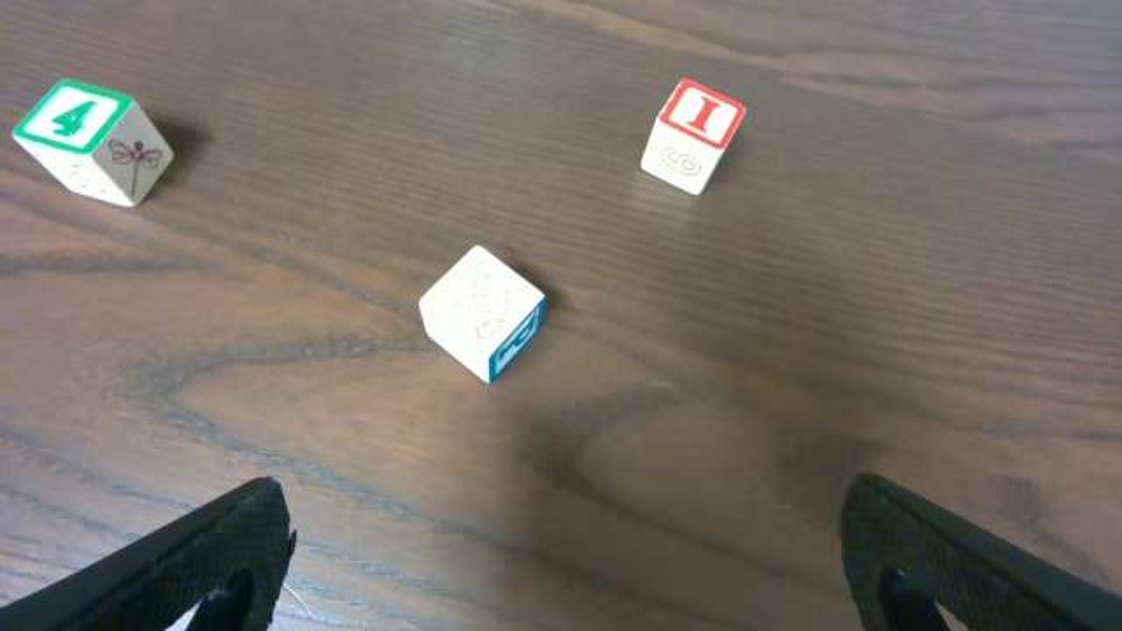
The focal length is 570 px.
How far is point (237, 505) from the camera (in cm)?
8.3
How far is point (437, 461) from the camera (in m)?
0.192
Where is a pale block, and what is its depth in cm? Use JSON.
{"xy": [698, 116], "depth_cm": 23.0}
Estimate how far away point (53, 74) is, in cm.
24.5
